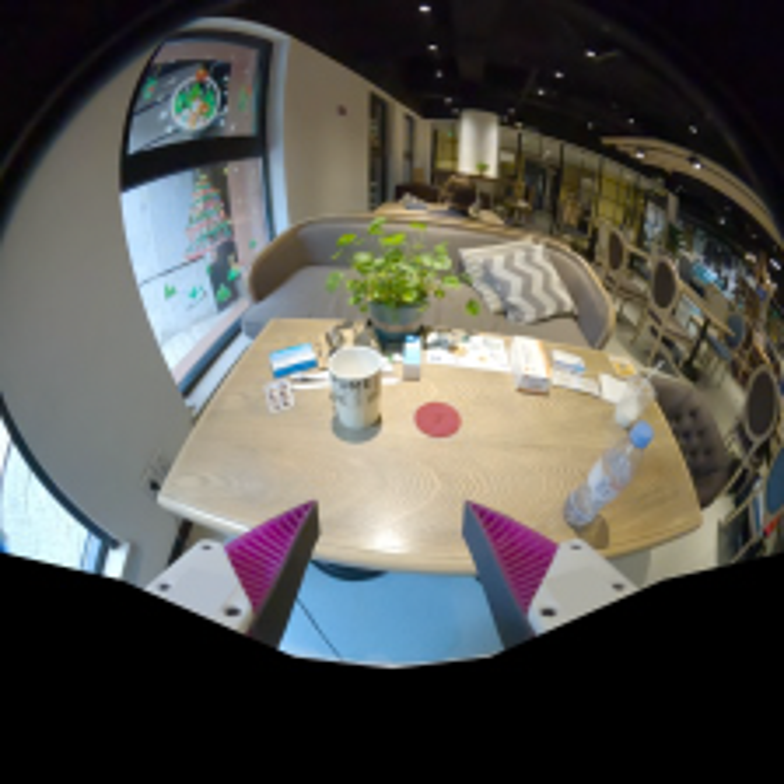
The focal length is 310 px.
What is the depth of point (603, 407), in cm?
61.5
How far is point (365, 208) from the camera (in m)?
3.199
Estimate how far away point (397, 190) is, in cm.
351.3
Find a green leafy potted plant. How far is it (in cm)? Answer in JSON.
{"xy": [400, 281], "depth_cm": 63.7}
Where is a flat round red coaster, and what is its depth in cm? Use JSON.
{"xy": [439, 418], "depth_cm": 58.7}
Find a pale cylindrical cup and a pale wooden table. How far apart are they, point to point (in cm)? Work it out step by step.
Pale cylindrical cup: at (355, 390), depth: about 48.5 cm
Pale wooden table: at (351, 484), depth: about 47.4 cm
Difference across the image: about 15.2 cm
Depth difference = 48.5 - 47.4 = 1.1 cm
Distance = sqrt(difference across the image^2 + depth difference^2) = sqrt(15.2^2 + 1.1^2) = 15.2 cm
